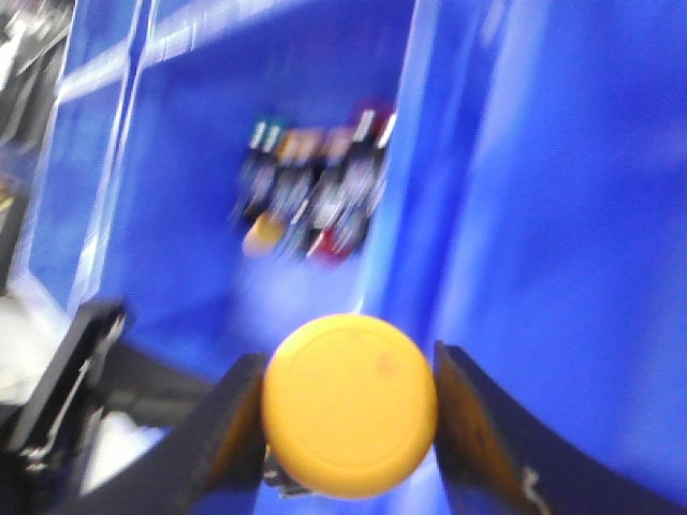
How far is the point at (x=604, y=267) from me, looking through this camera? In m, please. 0.253 metres.
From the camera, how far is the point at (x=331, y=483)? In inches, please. 3.6 inches.
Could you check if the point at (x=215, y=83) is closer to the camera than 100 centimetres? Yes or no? Yes.
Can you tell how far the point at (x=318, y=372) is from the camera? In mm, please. 100 millimetres.
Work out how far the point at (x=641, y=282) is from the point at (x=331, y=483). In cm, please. 24.7 centimetres.
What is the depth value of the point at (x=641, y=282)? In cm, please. 28.1 centimetres.
